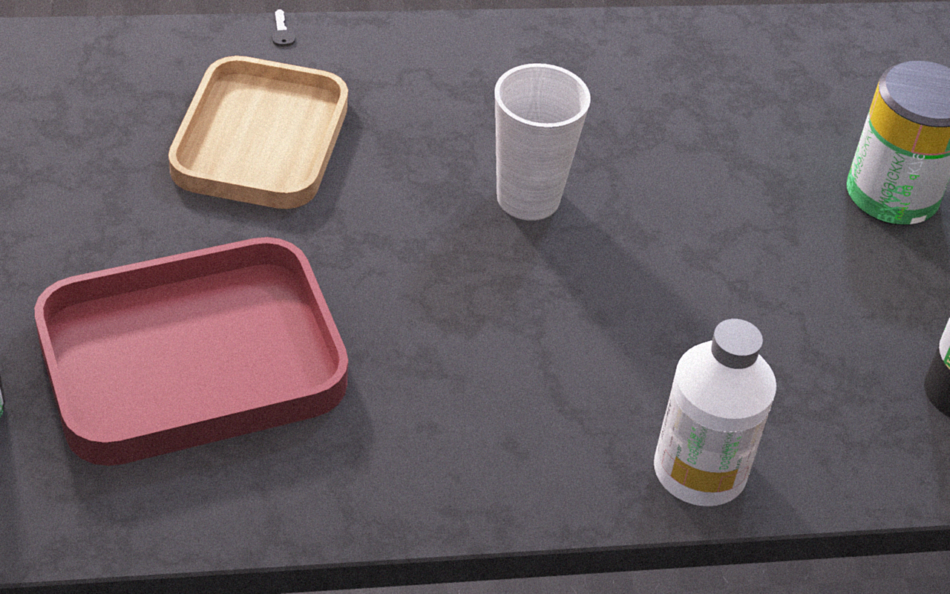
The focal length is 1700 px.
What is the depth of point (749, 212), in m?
1.319
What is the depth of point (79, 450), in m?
1.106
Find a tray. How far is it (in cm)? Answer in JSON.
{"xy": [259, 132], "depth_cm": 133.4}
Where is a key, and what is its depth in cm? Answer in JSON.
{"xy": [282, 33], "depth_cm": 141.9}
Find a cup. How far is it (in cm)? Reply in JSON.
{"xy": [535, 145], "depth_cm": 122.8}
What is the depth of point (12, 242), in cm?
123.9
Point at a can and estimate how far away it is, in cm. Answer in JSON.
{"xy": [905, 145], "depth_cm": 126.2}
